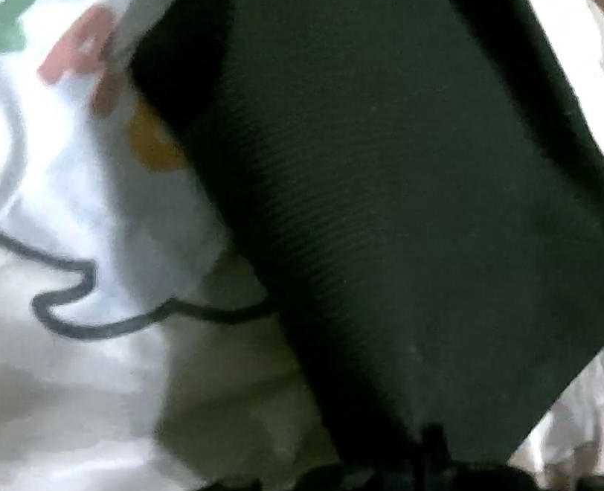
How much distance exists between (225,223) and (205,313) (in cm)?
2.8

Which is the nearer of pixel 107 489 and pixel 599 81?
pixel 107 489

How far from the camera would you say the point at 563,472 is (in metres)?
0.271

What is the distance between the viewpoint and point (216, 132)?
16.0 cm

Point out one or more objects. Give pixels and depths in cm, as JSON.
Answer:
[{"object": "white cotton sheet", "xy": [7, 172], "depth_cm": 13.7}, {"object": "pink letter", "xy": [70, 57], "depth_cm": 15.4}]

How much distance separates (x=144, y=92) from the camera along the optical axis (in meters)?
0.168

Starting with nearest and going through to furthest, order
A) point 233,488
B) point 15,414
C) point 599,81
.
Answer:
1. point 233,488
2. point 15,414
3. point 599,81

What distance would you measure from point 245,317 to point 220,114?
0.064 metres

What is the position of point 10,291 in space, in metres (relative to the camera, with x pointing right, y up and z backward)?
(-0.078, -0.010, -0.132)

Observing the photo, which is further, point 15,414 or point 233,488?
point 15,414

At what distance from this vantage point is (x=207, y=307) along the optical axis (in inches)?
6.63

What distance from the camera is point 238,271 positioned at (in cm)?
17.8

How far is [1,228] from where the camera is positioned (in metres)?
0.133

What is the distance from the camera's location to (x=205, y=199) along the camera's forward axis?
0.176 metres

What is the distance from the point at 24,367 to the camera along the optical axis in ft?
0.426

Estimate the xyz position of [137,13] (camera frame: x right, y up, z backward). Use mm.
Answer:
(-59, 80, -173)

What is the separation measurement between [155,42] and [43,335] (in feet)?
0.312
